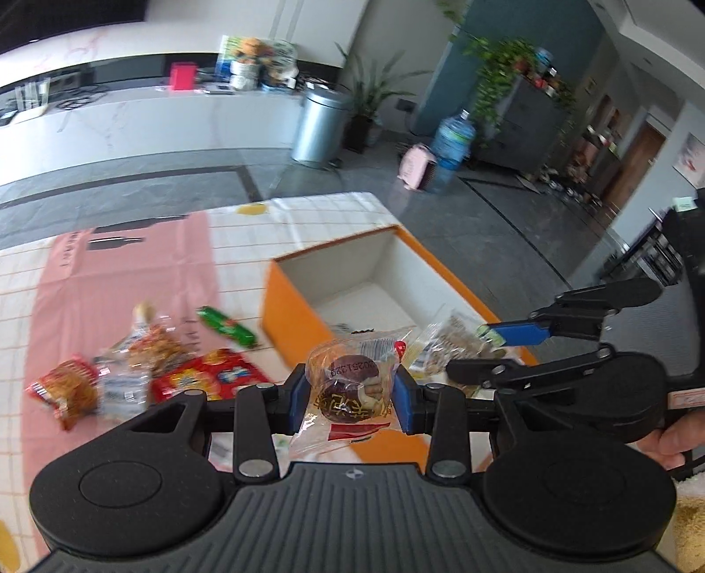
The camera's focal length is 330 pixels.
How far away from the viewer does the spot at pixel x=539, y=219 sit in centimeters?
233 centimeters
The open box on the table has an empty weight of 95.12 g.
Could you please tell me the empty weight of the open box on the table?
95.12 g
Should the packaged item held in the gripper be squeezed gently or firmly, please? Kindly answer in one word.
Gently
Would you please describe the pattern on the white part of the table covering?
It has a grid of thin lines that form squares.
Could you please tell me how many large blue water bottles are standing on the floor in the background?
Just one
